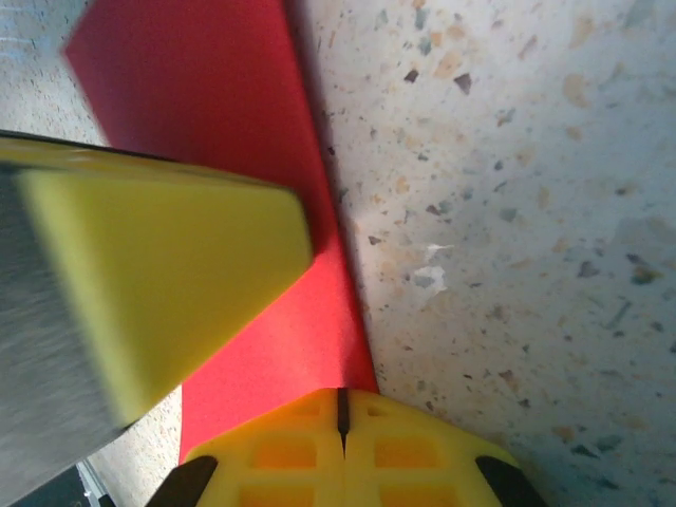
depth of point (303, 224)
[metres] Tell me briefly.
Roughly 0.074 metres from the viewpoint.
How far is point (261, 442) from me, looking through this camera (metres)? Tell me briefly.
Maybe 0.068 metres.
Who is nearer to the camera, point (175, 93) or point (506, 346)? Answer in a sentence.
Point (506, 346) is the nearer one.
